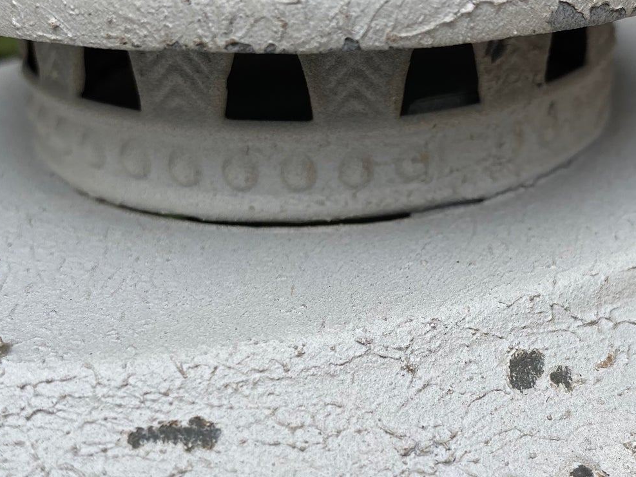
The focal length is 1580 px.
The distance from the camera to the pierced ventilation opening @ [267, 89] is 258 millimetres.
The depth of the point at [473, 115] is 228 millimetres.
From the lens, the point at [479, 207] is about 233 millimetres away.
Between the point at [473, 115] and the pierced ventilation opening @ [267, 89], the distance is 44 millimetres.
